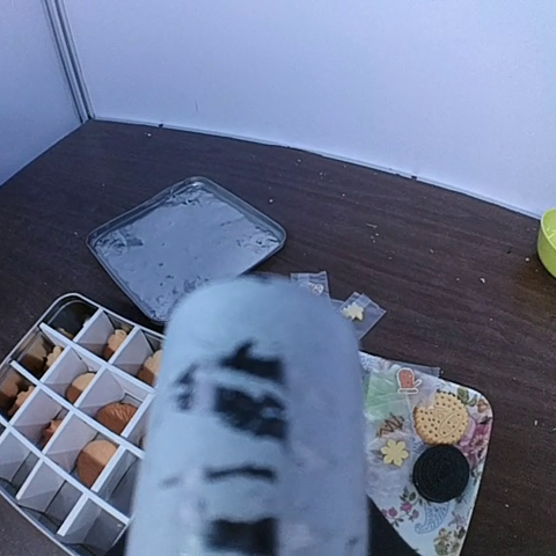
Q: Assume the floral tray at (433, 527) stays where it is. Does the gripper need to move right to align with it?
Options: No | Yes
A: Yes
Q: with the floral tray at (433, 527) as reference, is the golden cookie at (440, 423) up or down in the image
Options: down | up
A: up
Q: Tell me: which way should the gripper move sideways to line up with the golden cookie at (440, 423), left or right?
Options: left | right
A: right
